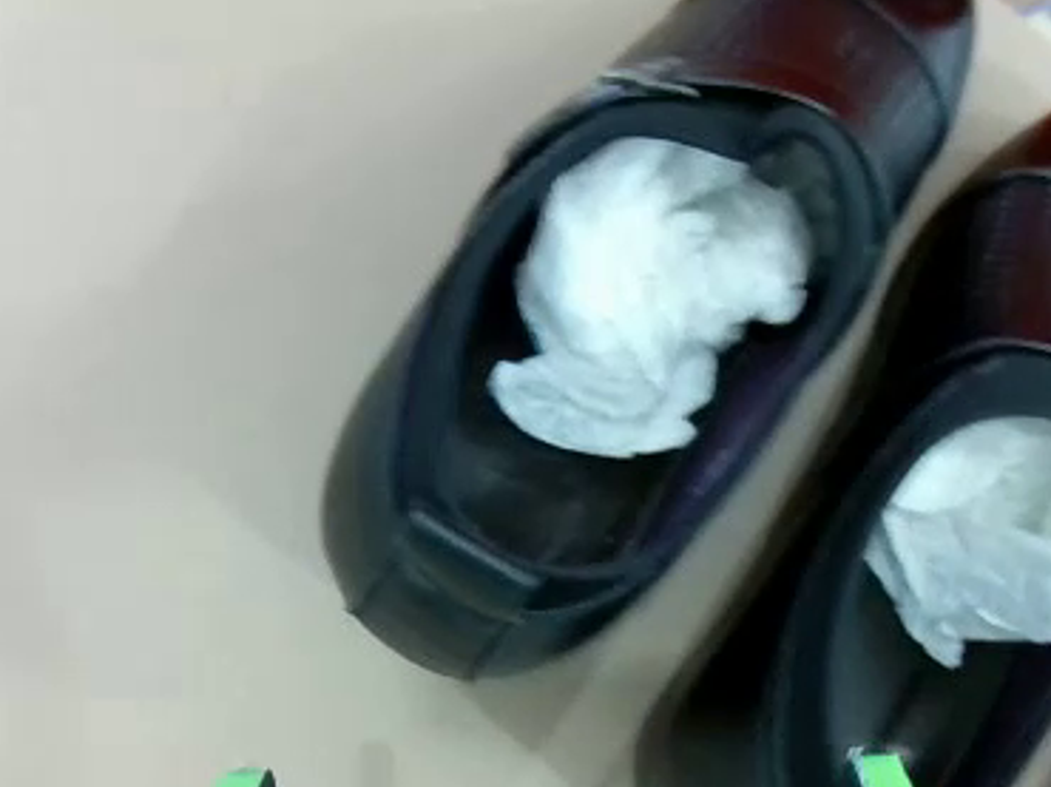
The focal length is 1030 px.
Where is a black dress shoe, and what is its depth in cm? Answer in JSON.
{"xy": [484, 544], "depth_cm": 18.6}
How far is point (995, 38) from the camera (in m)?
0.316
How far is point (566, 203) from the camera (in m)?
0.207
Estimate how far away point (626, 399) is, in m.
0.210
